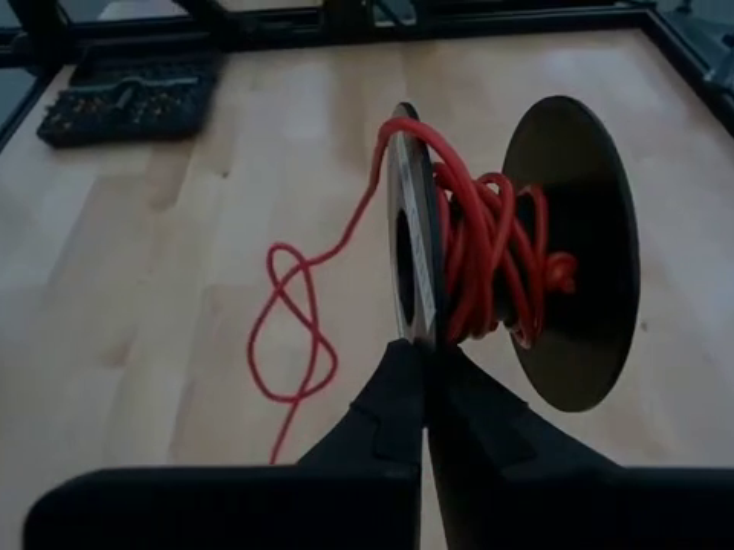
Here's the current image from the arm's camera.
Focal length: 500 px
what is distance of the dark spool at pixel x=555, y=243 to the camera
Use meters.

0.110

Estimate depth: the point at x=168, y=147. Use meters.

0.493

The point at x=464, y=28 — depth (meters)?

0.606

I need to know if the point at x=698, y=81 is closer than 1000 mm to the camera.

Yes.

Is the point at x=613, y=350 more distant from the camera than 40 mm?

Yes.

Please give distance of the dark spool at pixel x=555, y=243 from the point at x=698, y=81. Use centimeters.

52.9

